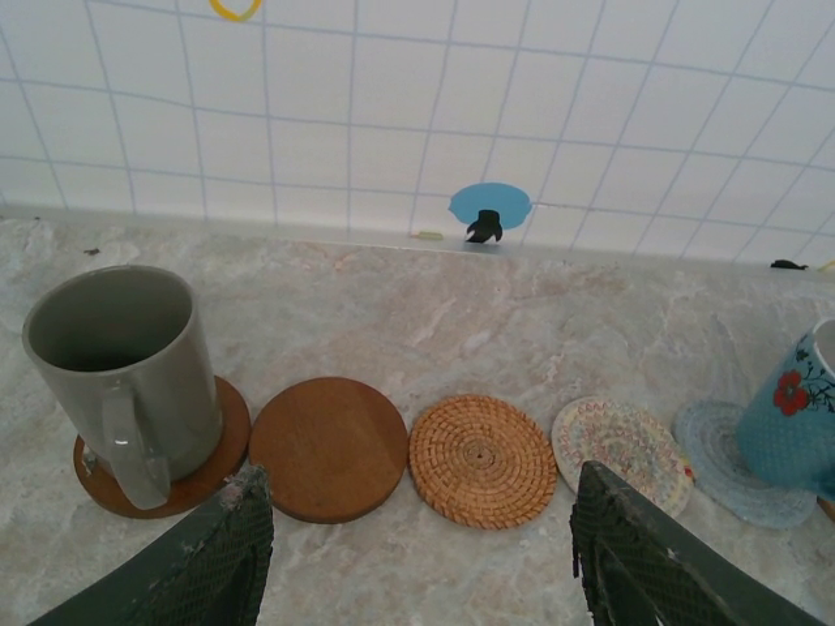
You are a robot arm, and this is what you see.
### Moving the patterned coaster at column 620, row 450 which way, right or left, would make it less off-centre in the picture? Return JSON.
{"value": "left"}

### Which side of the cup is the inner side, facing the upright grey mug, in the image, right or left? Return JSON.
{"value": "left"}

